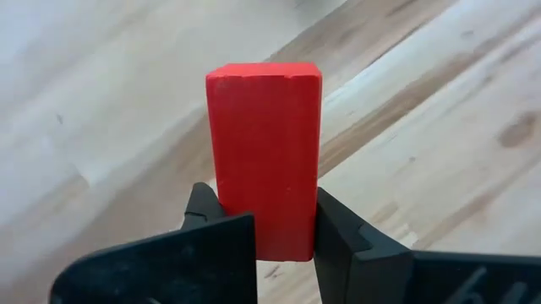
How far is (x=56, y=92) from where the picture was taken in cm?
17.0

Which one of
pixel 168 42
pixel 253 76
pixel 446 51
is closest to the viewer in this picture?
pixel 253 76

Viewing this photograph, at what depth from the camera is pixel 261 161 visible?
0.251 feet

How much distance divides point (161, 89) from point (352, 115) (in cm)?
13.0

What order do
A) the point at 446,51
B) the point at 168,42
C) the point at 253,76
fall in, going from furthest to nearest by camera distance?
1. the point at 446,51
2. the point at 168,42
3. the point at 253,76

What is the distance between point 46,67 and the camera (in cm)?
16.7

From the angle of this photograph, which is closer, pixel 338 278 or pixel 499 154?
pixel 338 278

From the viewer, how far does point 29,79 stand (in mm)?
167

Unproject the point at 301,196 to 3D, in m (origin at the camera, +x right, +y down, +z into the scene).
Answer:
(0.009, 0.012, 0.081)

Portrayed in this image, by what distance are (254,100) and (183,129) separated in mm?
125

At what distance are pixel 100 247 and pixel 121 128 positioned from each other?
8.3 cm

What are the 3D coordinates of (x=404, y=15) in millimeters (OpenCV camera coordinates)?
(92, -96, 188)

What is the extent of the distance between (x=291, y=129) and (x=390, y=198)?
16.2 centimetres

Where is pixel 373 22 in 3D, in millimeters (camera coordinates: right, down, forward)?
(69, -91, 186)

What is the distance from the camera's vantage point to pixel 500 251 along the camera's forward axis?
8.75 inches

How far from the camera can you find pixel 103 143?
0.177 metres

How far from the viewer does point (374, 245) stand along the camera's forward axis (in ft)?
0.211

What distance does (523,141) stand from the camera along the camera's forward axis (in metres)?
0.211

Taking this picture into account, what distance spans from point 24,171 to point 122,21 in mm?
115

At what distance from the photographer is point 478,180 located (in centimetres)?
21.1

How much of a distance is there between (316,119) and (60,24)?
0.600 ft

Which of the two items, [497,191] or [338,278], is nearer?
[338,278]

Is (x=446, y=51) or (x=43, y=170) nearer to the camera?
(x=43, y=170)
